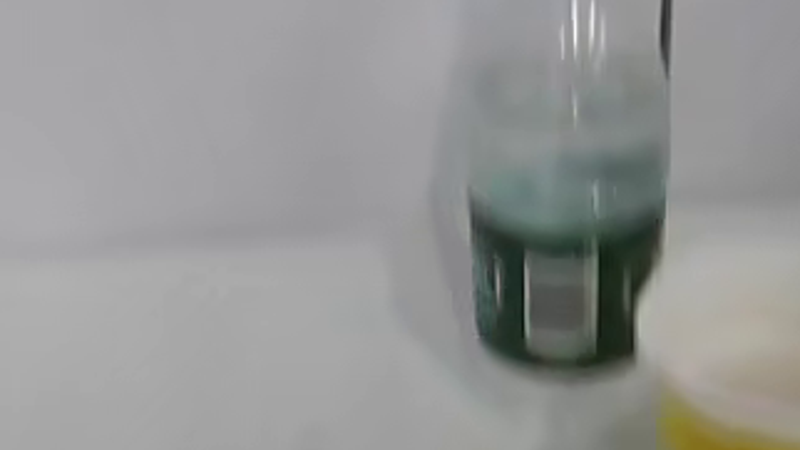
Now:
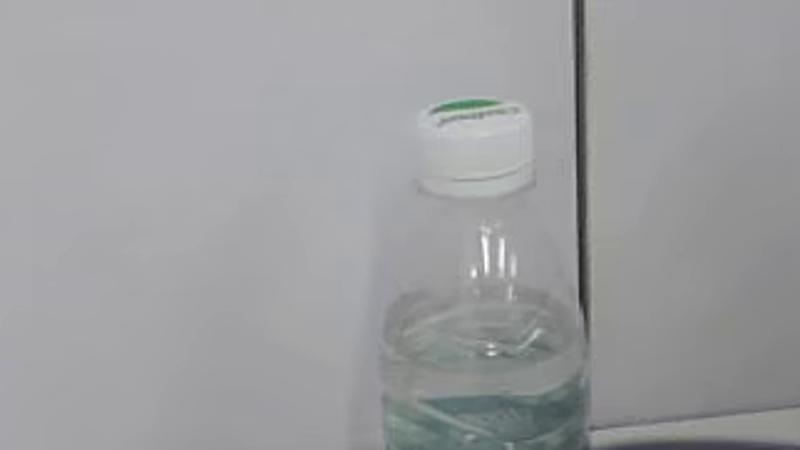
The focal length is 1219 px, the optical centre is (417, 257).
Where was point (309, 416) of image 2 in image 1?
[392, 180]
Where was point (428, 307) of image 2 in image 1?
[517, 63]
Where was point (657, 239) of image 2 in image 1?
[741, 14]
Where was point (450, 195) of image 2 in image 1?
out of view
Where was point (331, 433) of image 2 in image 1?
[413, 198]
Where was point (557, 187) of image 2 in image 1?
out of view
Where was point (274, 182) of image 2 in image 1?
out of view
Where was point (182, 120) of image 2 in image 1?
out of view
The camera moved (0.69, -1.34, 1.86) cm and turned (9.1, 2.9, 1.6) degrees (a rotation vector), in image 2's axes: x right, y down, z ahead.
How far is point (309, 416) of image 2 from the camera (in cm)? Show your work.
Same point in image 1: (392, 180)
Lens distortion: small
With the camera's turn undone = (392, 180) rotated by (-9.1, -2.9, -1.6) degrees = (330, 376)
Disparity in y = 376 - 416 = -40 px
Pixels from centre = 376 - 257 = 119 px
Depth = (focal length · move down - pixels from centre · move ahead) / disparity = (1219 · (-1.34) - 119 · 1.86) / (-40) = (-1633.46 - 221.34) / (-40) = -1854.8 / (-40) = 46.4 cm
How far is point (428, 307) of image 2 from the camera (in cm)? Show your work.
Same point in image 1: (517, 63)
Lens distortion: small
With the camera's turn undone = (517, 63) rotated by (-9.1, -2.9, -1.6) degrees = (451, 257)
Disparity in y = 257 - 307 = -50 px
Pixels from centre = 257 - 257 = 0 px
Depth = (focal length · move down - pixels from centre · move ahead) / disparity = (1219 · (-1.34) - 0 · 1.86) / (-50) = (-1633.46 - 0) / (-50) = -1633.46 / (-50) = 32.7 cm
